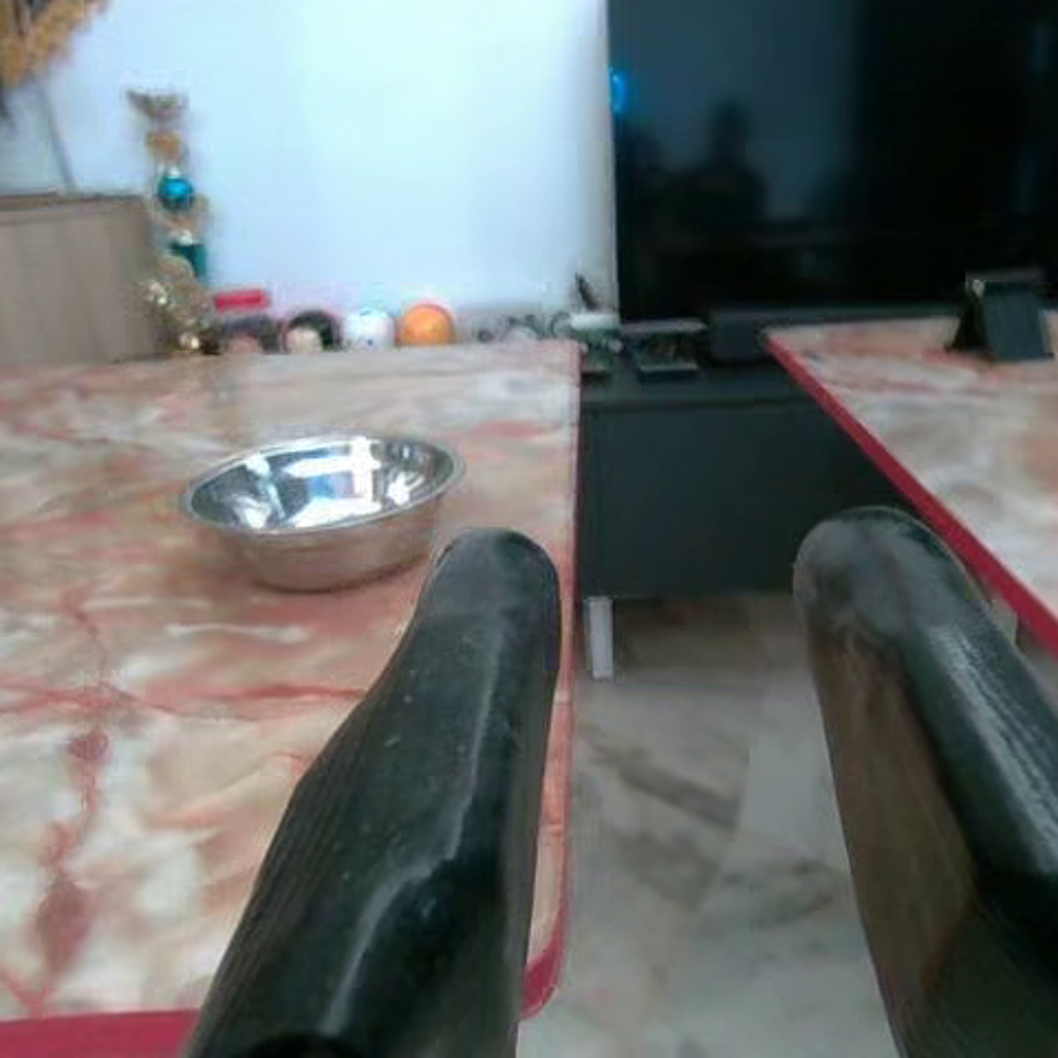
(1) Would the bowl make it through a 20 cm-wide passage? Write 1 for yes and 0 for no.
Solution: 1
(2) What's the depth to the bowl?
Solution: roughly 51.9 cm
